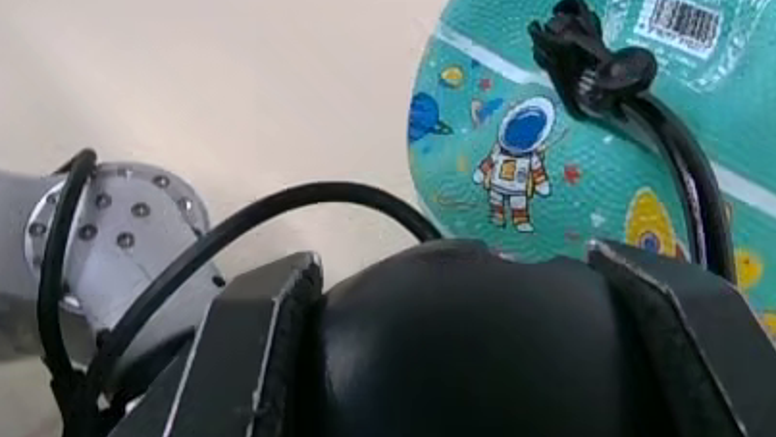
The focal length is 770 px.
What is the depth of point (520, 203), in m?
0.24
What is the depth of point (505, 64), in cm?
26.2
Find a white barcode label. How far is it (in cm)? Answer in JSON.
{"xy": [672, 20], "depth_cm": 22.2}
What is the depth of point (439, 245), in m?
0.09
